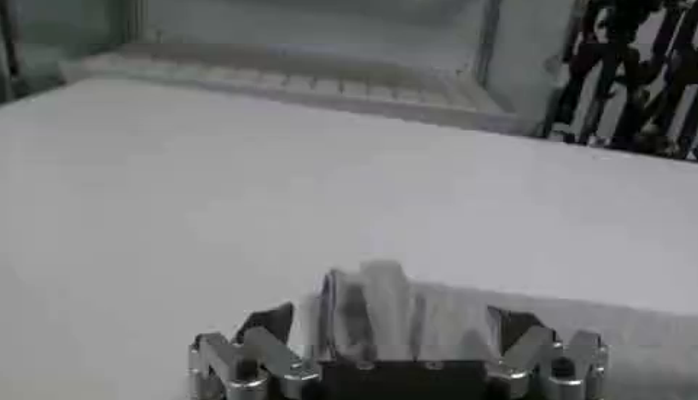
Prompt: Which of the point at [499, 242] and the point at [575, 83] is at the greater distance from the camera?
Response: The point at [575, 83].

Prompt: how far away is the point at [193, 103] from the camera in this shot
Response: 22.5 inches.

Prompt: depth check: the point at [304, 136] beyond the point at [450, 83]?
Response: No.

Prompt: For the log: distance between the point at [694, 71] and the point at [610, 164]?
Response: 27.3 inches.

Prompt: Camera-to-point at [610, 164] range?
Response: 22.0 inches.

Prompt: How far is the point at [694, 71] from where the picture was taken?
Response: 40.5 inches.

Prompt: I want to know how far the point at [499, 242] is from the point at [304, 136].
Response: 9.8 inches.

